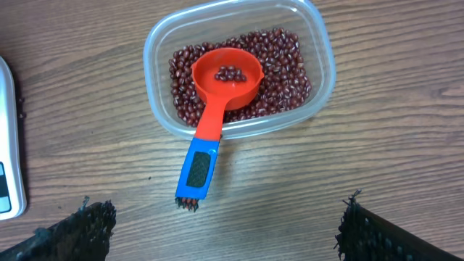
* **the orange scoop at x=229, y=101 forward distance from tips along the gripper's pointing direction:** 0.12 metres
